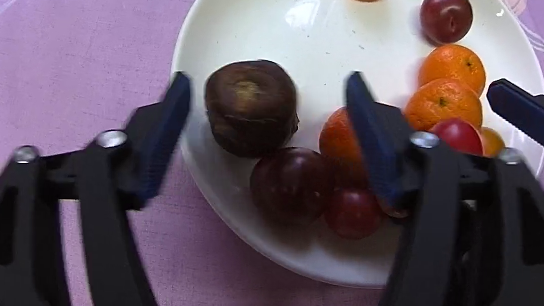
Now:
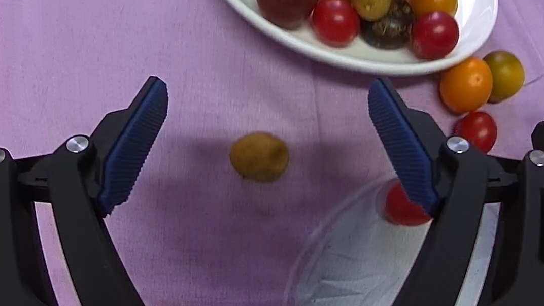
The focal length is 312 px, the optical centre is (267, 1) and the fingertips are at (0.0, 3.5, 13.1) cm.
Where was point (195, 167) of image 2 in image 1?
out of view
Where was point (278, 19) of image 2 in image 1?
[281, 220]
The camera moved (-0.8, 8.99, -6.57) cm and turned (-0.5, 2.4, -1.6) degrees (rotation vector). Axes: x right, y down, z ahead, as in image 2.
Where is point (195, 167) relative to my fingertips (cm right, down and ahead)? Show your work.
In image 1: out of view, so can't triangulate
Estimated depth: about 14.6 cm
Right of the camera: about -3.8 cm
Down from the camera: about 8.8 cm
From the fingertips = (right, down, depth) - fingertips = (-3.8, 8.8, 14.6) - (0.0, 3.5, 13.1) = (-3.8, 5.3, 1.5) cm
Would the fingertips close on that exact spot? no
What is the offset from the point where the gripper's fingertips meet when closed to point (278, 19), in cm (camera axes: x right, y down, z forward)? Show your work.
In image 1: (281, 220)
Lens distortion: too large to triangulate
Estimated depth: about 18.5 cm
Right of the camera = (x - centre x) * depth / focal length = (278 - 267) * 18.5 / 312 = 0.7 cm
Down from the camera = (y - centre y) * depth / focal length = (19 - 1) * 18.5 / 312 = 1.1 cm
From the fingertips = (right, down, depth) - fingertips = (0.7, 1.1, 18.5) - (0.0, 3.5, 13.1) = (0.7, -2.4, 5.4) cm
Would the fingertips close on that exact spot? no
